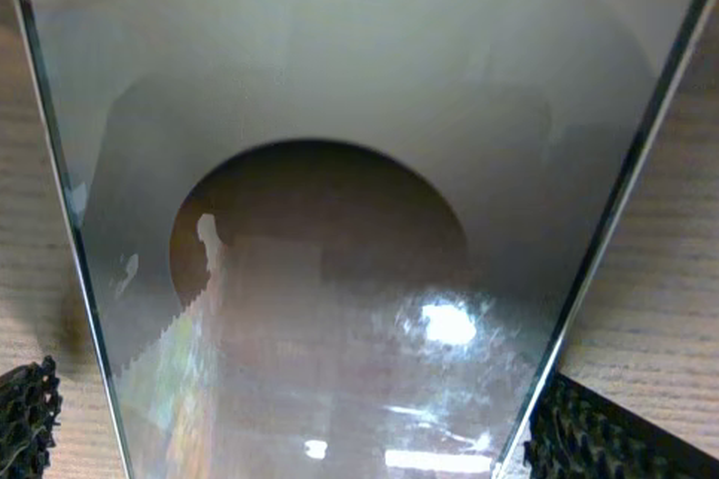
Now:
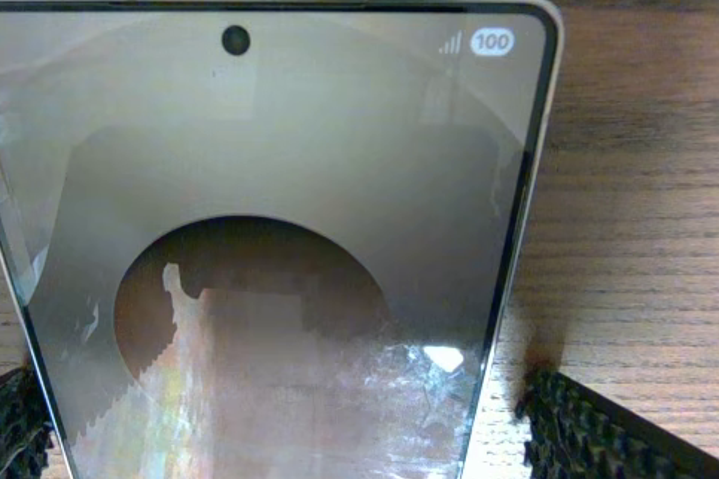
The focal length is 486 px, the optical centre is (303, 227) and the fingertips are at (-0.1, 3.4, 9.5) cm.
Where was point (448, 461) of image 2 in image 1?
[505, 421]
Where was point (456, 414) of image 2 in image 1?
[521, 373]
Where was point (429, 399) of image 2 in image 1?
[495, 355]
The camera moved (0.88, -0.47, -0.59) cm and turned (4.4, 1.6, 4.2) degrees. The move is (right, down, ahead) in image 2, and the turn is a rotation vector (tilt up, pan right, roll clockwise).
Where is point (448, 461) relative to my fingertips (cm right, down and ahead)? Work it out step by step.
Match in image 1: (505, 421)
Lens distortion: small
With the camera's turn undone = (505, 421) rotated by (-4.4, -1.6, -4.2) degrees = (511, 448)
Disparity in x = 511 − 448 = 63 px
Pixels from centre = 511 − 303 = 208 px
Depth = (focal length × move right − pixels from centre × move ahead) ÷ disparity = (486 × 0.88 − 208 × (-0.59)) ÷ 63 = (427.68 − (-122.72)) ÷ 63 = 550.4 ÷ 63 = 8.7 cm
Right of the camera = (x − centre x) × depth ÷ focal length = (448 − 303) × 8.7 ÷ 486 = 2.6 cm
Down from the camera = (y − centre y) × depth ÷ focal length = (461 − 227) × 8.7 ÷ 486 = 4.2 cm
Offset = (right, down, depth) − fingertips = (2.6, 4.2, 8.7) − (-0.1, 3.4, 9.5) = (2.7, 0.8, -0.8) cm
Between the fingers? maybe
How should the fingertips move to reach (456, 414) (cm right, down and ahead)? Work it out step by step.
Match in image 1: (521, 373)
Lens distortion: small
With the camera's turn undone = (521, 373) rotated by (-4.4, -1.6, -4.2) degrees = (522, 396)
Disparity in x = 522 − 456 = 66 px
Pixels from centre = 522 − 303 = 219 px
Depth = (focal length × move right − pixels from centre × move ahead) ÷ disparity = (486 × 0.88 − 219 × (-0.59)) ÷ 66 = (427.68 − (-129.21)) ÷ 66 = 556.89 ÷ 66 = 8.4 cm
Right of the camera = (x − centre x) × depth ÷ focal length = (456 − 303) × 8.4 ÷ 486 = 2.6 cm
Down from the camera = (y − centre y) × depth ÷ focal length = (414 − 227) × 8.4 ÷ 486 = 3.2 cm
Offset = (right, down, depth) − fingertips = (2.6, 3.2, 8.4) − (-0.1, 3.4, 9.5) = (2.7, -0.2, -1.1) cm
Between the fingers? maybe
